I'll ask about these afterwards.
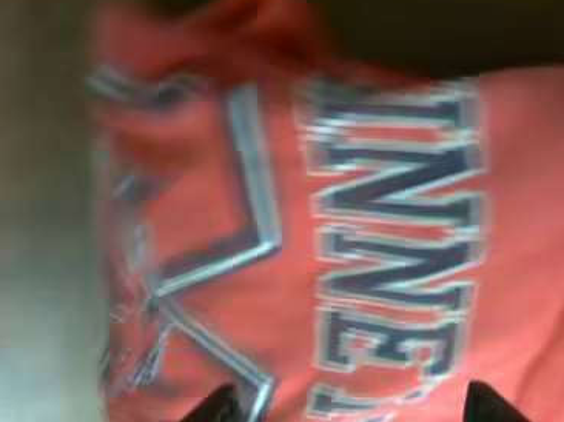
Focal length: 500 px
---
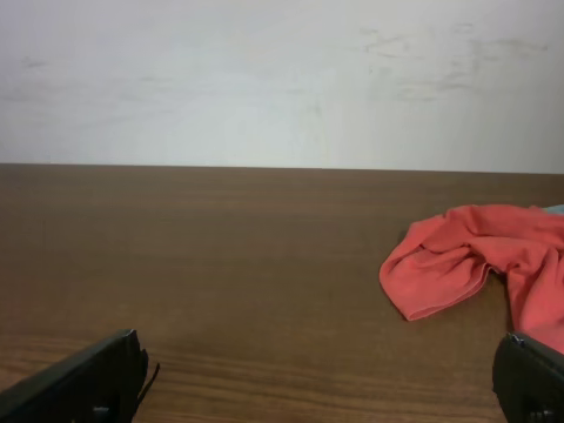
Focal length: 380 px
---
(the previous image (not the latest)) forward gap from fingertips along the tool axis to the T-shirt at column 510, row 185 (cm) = 6
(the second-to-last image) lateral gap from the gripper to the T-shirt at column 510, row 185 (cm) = 4 to the right
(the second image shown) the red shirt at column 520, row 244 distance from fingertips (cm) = 34
